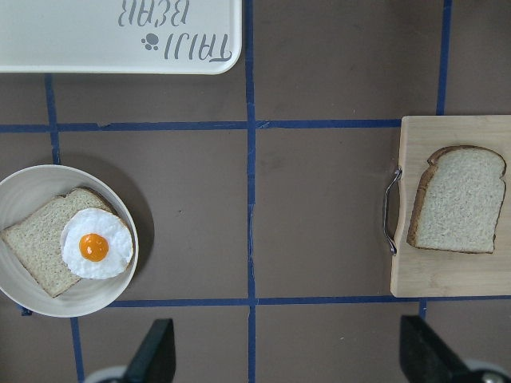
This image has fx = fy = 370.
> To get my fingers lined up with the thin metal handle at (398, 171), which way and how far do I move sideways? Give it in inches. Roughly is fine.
Looks like 7 inches right.
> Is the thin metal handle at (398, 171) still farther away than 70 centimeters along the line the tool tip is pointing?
no
